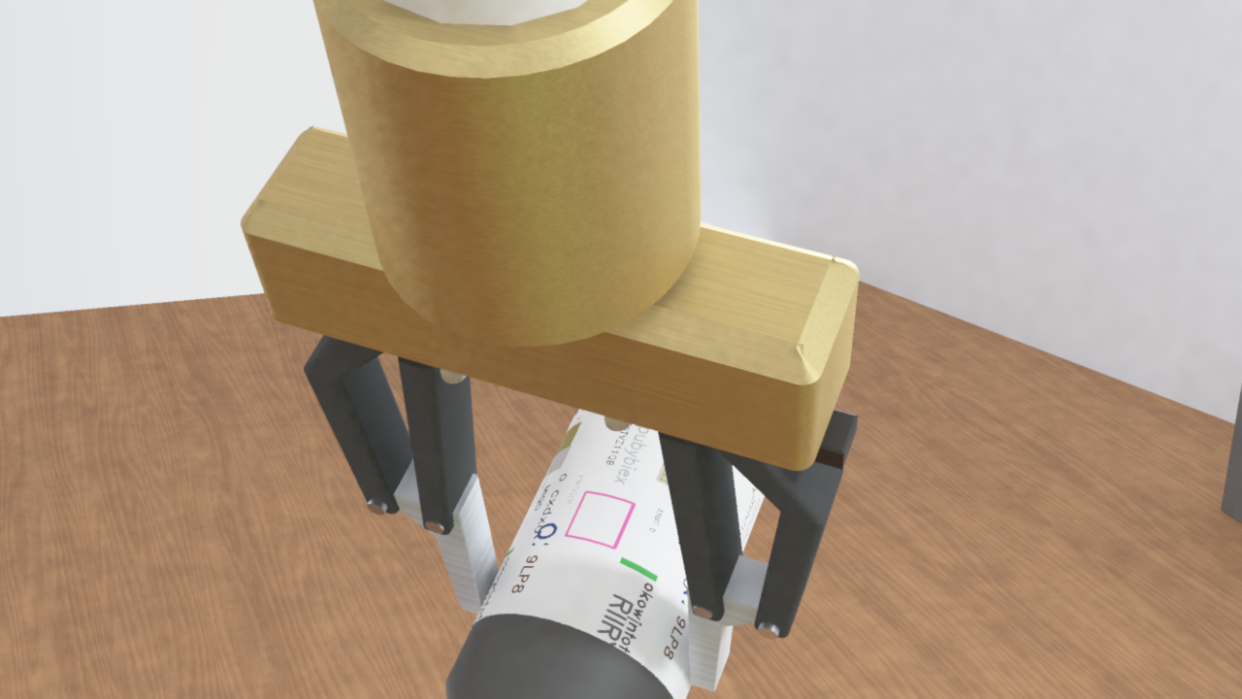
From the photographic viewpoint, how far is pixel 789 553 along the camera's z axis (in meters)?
0.33

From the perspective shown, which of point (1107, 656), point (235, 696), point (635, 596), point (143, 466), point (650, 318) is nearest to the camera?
point (650, 318)

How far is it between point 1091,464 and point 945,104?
109.9 cm

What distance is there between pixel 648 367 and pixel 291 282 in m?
0.07

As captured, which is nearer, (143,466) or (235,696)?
(235,696)

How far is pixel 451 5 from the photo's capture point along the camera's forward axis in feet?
0.72

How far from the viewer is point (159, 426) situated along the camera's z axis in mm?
3266

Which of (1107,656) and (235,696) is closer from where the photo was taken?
(235,696)

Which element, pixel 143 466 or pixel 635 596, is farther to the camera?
pixel 143 466

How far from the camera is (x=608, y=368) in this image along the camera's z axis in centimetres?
28.5

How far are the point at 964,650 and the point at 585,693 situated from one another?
2254mm

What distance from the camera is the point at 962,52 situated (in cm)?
384.4

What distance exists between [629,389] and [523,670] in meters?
0.11

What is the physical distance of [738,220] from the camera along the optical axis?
4.65 metres

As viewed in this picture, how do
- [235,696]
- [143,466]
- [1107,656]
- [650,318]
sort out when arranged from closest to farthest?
[650,318], [235,696], [1107,656], [143,466]

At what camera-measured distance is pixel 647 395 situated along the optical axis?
288 millimetres

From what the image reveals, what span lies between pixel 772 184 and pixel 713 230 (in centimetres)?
425.8

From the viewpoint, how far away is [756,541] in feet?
9.36

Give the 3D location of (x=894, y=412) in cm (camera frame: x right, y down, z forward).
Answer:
(57.8, 13.2, 343.0)

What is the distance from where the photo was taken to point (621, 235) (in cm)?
25.2

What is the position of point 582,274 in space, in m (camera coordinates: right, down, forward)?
(-0.006, -0.012, 0.254)

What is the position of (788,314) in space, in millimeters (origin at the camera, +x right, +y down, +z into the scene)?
(28, -6, 272)
